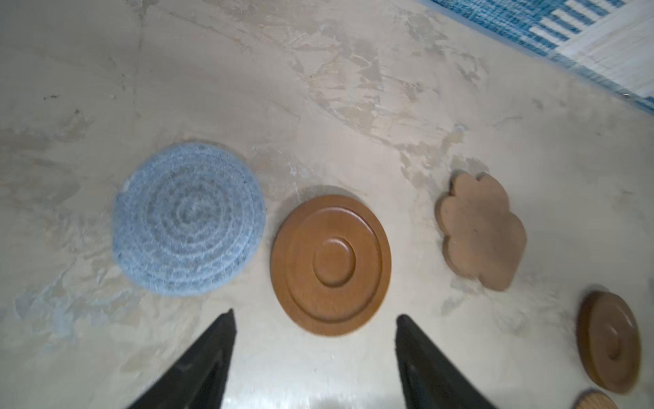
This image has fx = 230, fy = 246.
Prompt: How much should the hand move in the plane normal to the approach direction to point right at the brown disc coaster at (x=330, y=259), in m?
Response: 0.016 m to the right, 0.046 m down

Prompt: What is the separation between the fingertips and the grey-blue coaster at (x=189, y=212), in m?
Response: about 0.128 m

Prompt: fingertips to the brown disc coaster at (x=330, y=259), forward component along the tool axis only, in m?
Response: about 0.094 m

